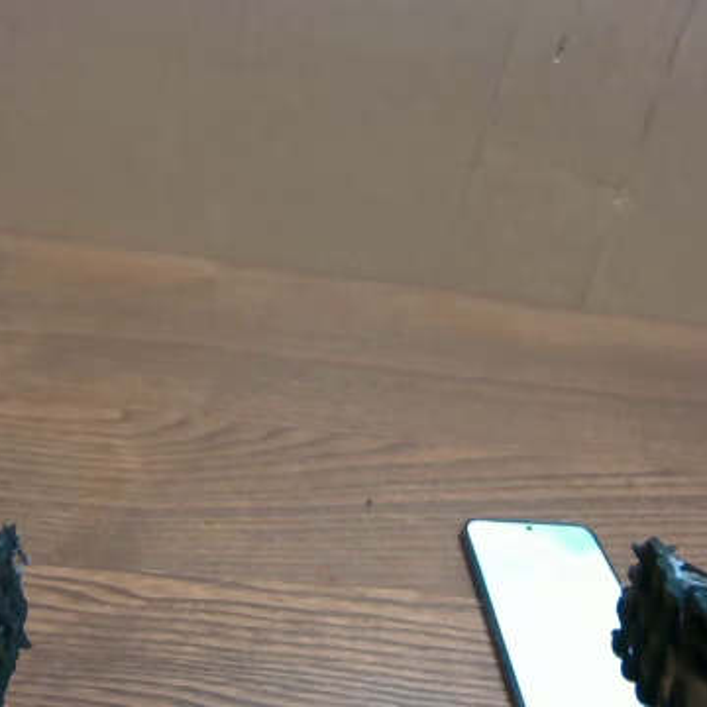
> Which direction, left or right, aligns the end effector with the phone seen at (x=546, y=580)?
For the phone seen at (x=546, y=580), it's right.
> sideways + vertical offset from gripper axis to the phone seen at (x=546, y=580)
The gripper should go 107mm right and 167mm down.
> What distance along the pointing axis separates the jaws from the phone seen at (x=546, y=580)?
Something like 164mm.
